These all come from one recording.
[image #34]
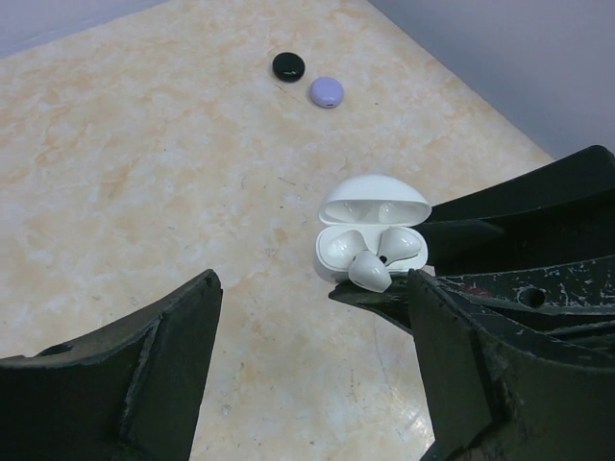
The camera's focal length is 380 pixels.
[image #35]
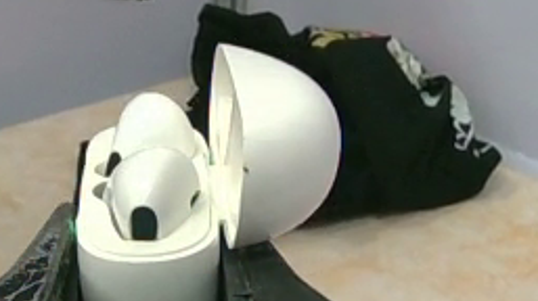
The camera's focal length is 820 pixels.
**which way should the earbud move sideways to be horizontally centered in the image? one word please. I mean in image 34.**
left

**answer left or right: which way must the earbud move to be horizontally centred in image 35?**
right

